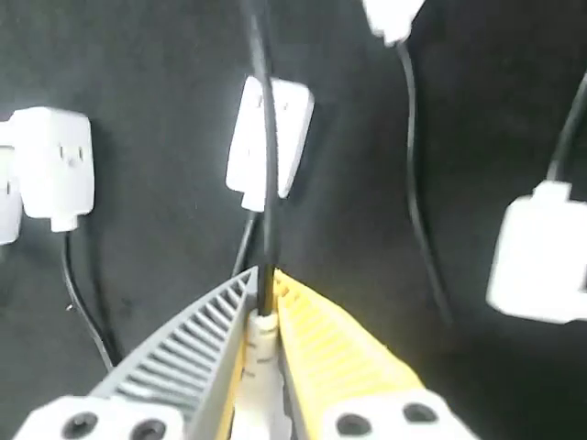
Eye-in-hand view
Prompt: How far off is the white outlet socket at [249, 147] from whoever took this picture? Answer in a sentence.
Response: In camera coordinates, the white outlet socket at [249, 147] has a depth of 19 cm.

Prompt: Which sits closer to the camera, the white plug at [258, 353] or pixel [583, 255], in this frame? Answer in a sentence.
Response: Comparing the white plug at [258, 353] with pixel [583, 255], the nearer to the camera is the white plug at [258, 353].

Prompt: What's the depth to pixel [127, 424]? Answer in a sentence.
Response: As far as I can tell, pixel [127, 424] is 7 cm from the camera.

